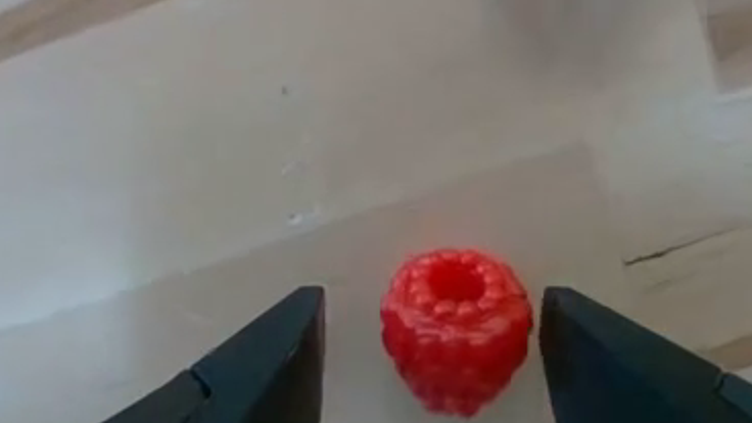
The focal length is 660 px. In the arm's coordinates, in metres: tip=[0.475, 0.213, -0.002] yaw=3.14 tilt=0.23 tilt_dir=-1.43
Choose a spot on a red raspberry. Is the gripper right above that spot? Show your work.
Red raspberry: at (454, 330)
Where the gripper would land: (446, 321)
Gap right in the picture ≈ 0.001 m
Gap up in the picture ≈ 0.001 m
Picture right, in the arm's axes = (cos(yaw), sin(yaw)) = (cos(3.14), sin(3.14)) = (-1.000, 0.002)
Picture up, in the arm's axes = (-sin(yaw), cos(yaw)) = (-0.002, -1.000)
Move = gap right · picture right + gap up · picture up = 0.001 · (-1.000, 0.002) + 0.001 · (-0.002, -1.000) = (-0.001, -0.001) m
Goal = tip + move = (0.475, 0.213) + (-0.001, -0.001) = (0.474, 0.212) m
Distance to move = √((-0.001)² + (-0.001)²) = 0.001 m
Lined up (within 0.02 m)? 0.001 < 0.02, so yes
